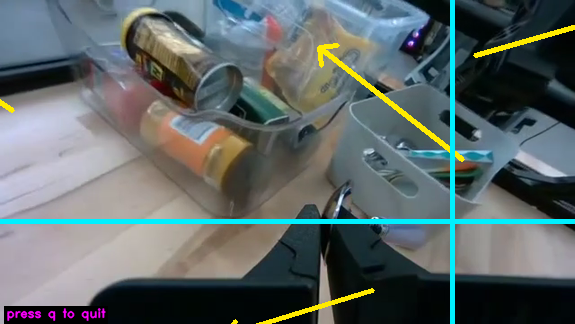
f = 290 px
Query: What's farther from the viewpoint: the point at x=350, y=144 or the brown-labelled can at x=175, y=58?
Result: The point at x=350, y=144.
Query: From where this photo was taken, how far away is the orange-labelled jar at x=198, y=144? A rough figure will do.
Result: 0.23 metres.
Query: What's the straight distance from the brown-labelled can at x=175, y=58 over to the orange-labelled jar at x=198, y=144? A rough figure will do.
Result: 0.07 metres.
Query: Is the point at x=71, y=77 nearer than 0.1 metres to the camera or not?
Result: No.
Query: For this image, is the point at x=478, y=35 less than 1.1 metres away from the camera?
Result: Yes.
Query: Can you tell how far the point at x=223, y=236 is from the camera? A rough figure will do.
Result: 0.23 metres.
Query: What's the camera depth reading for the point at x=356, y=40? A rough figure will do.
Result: 0.34 metres.
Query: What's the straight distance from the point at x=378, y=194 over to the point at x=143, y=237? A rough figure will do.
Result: 0.20 metres.
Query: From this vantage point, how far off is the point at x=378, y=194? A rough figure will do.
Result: 0.27 metres.
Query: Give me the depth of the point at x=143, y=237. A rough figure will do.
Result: 0.21 metres.
